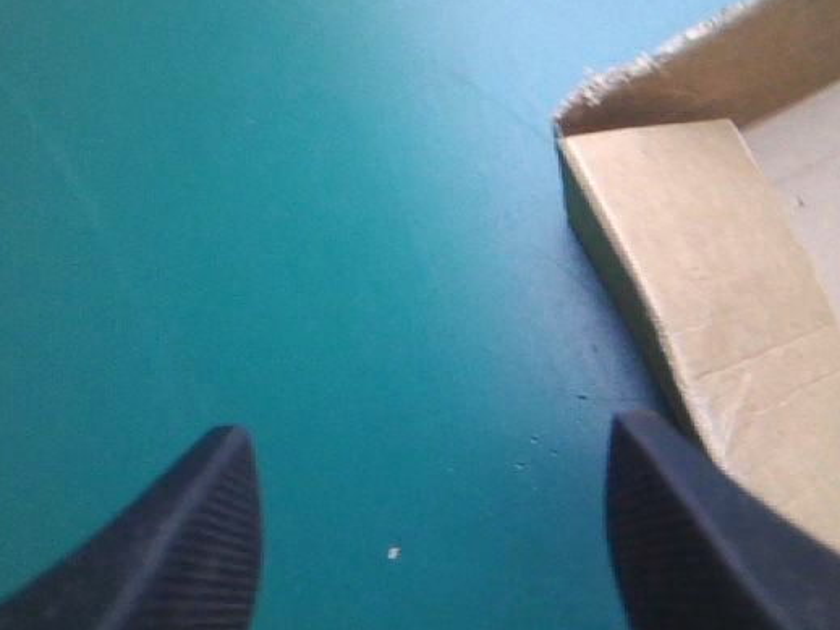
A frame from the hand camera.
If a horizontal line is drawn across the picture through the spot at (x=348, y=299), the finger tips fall below it.
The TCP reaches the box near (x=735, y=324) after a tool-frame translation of 11.0 cm right, 4.7 cm down and 15.5 cm forward.
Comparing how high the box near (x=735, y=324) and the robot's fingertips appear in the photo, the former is higher.
